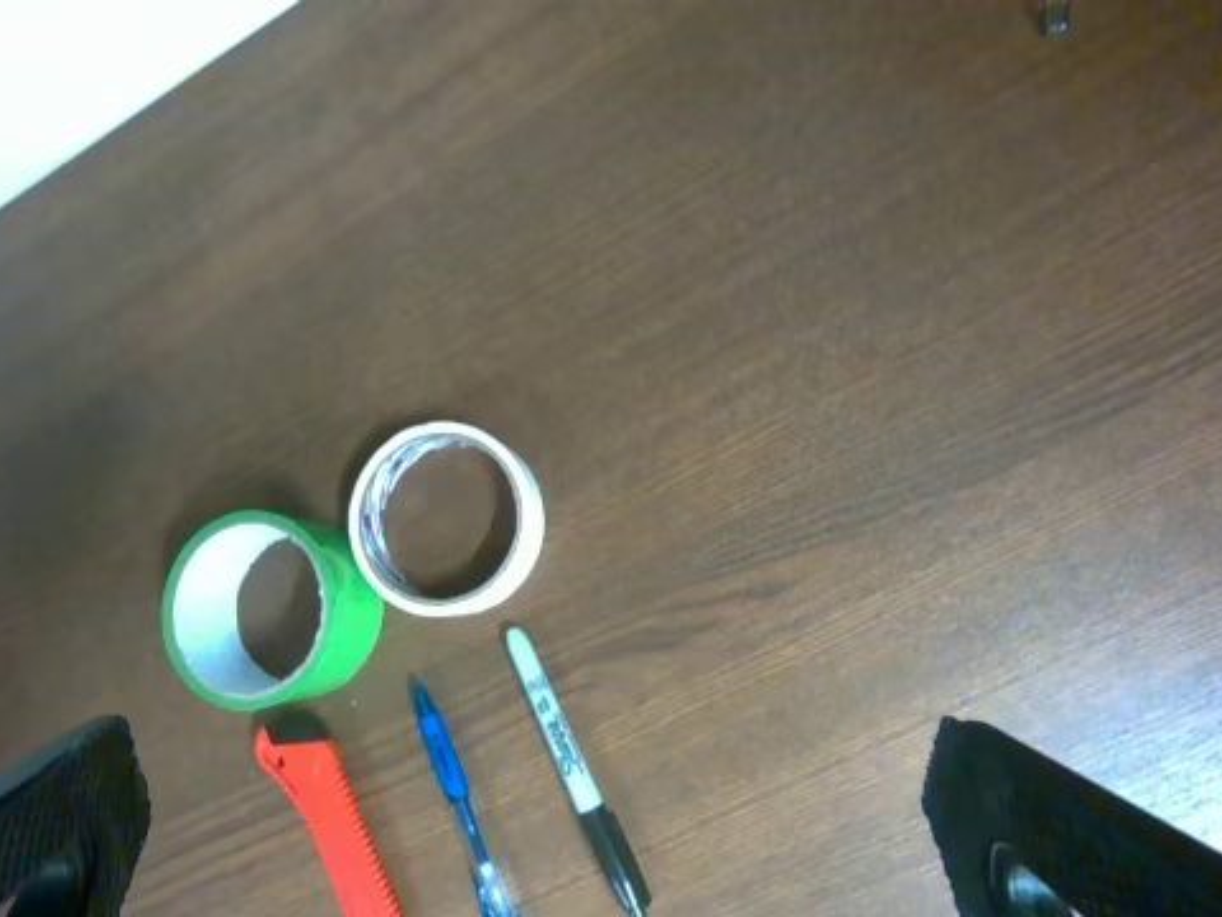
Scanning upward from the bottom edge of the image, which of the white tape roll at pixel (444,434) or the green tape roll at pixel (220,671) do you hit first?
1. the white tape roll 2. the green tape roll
2
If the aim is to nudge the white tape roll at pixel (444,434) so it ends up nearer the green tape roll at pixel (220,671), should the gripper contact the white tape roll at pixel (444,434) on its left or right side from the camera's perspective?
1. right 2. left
1
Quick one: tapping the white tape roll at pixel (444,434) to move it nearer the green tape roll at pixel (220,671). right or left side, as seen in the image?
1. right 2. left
1
